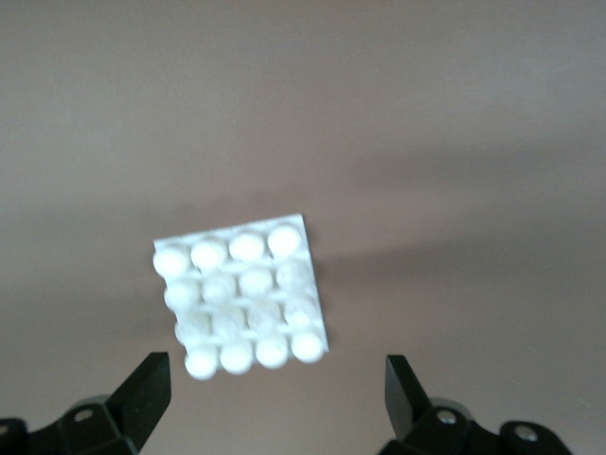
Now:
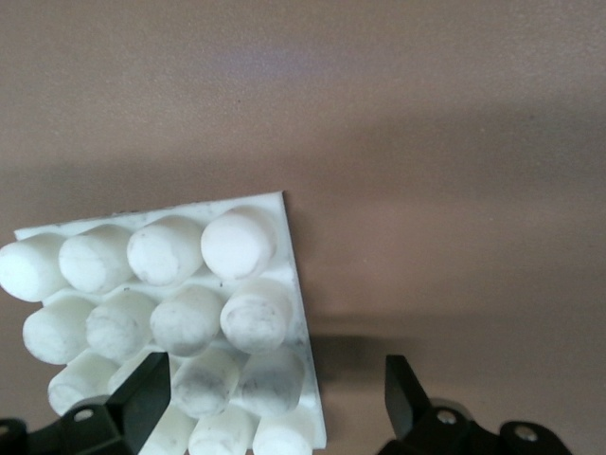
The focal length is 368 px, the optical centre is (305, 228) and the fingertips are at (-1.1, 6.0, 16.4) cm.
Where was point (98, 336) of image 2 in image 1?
[212, 292]
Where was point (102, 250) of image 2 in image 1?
[216, 248]
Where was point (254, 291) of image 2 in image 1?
[293, 263]
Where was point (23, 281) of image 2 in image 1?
[172, 266]
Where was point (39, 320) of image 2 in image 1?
[176, 288]
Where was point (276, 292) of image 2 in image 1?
[301, 263]
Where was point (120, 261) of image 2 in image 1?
[223, 253]
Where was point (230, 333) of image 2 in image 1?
[283, 284]
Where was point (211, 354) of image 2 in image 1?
[270, 299]
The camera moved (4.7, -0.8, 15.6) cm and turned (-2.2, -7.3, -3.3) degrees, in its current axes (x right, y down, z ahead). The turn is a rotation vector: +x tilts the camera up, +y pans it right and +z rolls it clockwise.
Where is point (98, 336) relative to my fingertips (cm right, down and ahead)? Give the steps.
In image 1: (212, 292)
Lens distortion: small
Without the rotation = (212, 292) rotated by (2.2, 7.3, 3.3) degrees = (258, 272)
Shift in x = 258 - 98 = 160 px
Pixels from centre = 258 - 305 = -47 px
Depth = (focal length * move right - pixels from centre * move ahead) / shift = (368 * 4.7 - (-47) * 15.6) / 160 = (1729.6 - (-733.2)) / 160 = 2462.8 / 160 = 15.4 cm
Right of the camera = (x - centre x) * depth / focal length = (98 - 305) * 15.4 / 368 = -8.7 cm
Down from the camera = (y - centre y) * depth / focal length = (336 - 228) * 15.4 / 368 = 4.5 cm
Offset = (right, down, depth) - fingertips = (-8.7, 4.5, 15.4) - (-1.1, 6.0, 16.4) = (-7.6, -1.5, -1.0) cm
Between the fingers? no
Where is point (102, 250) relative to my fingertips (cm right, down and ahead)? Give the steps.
In image 1: (216, 248)
Lens distortion: small
Without the rotation = (216, 248) rotated by (2.2, 7.3, 3.3) degrees = (264, 230)
Shift in x = 264 - 102 = 162 px
Pixels from centre = 264 - 305 = -41 px
Depth = (focal length * move right - pixels from centre * move ahead) / shift = (368 * 4.7 - (-41) * 15.6) / 162 = (1729.6 - (-639.6)) / 162 = 2369.2 / 162 = 14.6 cm
Right of the camera = (x - centre x) * depth / focal length = (102 - 305) * 14.6 / 368 = -8.1 cm
Down from the camera = (y - centre y) * depth / focal length = (250 - 228) * 14.6 / 368 = 0.9 cm
Offset = (right, down, depth) - fingertips = (-8.1, 0.9, 14.6) - (-1.1, 6.0, 16.4) = (-7.0, -5.1, -1.8) cm
Between the fingers? no
